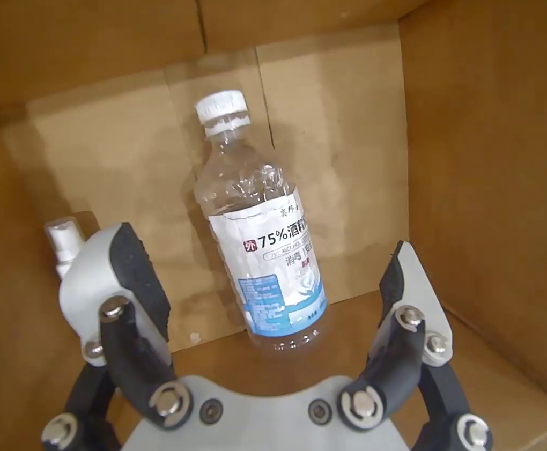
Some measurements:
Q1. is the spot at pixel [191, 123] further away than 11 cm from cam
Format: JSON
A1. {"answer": true}

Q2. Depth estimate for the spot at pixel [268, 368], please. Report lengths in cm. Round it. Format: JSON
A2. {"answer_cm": 19}

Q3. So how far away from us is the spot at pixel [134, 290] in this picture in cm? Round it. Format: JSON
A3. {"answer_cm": 9}

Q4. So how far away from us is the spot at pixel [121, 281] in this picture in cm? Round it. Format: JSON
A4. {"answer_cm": 8}

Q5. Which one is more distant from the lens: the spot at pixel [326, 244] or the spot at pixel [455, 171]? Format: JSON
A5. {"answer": "spot at pixel [326, 244]"}

